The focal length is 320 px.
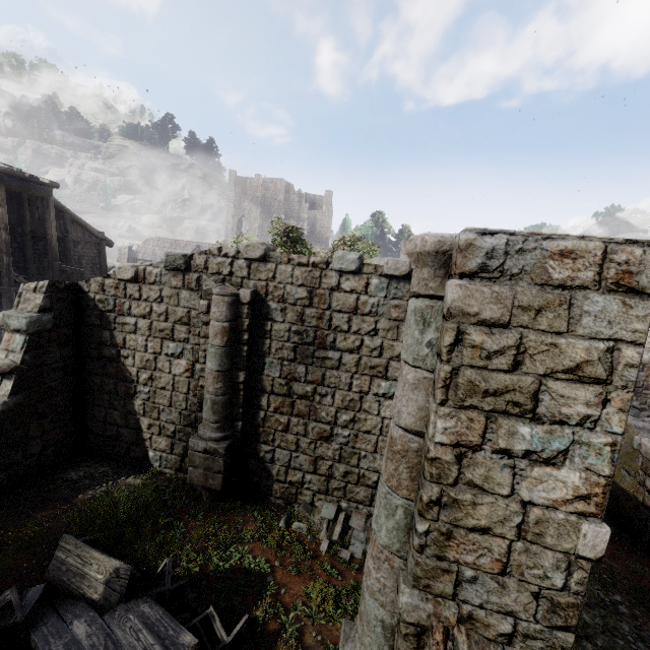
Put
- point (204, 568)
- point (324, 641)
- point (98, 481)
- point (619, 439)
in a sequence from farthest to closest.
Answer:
1. point (98, 481)
2. point (204, 568)
3. point (324, 641)
4. point (619, 439)

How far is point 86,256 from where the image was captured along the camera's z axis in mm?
21844

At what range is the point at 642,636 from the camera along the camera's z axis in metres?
6.32

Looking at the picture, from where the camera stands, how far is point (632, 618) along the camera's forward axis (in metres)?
6.68

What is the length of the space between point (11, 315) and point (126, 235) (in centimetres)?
7749

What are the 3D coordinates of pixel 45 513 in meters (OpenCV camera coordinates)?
(-6.47, 4.35, 7.51)

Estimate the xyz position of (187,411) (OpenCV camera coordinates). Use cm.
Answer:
(-380, 240, 898)

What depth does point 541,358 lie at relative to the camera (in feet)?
7.73

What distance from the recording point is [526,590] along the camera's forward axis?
2586mm

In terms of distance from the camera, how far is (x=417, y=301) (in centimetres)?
291

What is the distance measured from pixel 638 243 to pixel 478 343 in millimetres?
1187

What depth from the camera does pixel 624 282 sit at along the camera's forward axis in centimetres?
220

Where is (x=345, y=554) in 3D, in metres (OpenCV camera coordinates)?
(0.47, 5.17, 7.34)

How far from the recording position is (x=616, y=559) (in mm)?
8266

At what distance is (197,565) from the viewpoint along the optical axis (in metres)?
6.60

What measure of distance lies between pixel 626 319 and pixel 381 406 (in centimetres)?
597

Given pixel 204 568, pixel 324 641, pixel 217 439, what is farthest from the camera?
pixel 217 439

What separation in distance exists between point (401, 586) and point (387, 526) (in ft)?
1.51

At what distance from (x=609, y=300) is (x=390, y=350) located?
214 inches

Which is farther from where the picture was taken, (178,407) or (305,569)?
(178,407)

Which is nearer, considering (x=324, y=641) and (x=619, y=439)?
(x=619, y=439)

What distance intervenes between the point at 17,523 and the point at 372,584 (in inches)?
329

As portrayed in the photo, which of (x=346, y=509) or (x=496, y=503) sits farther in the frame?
(x=346, y=509)
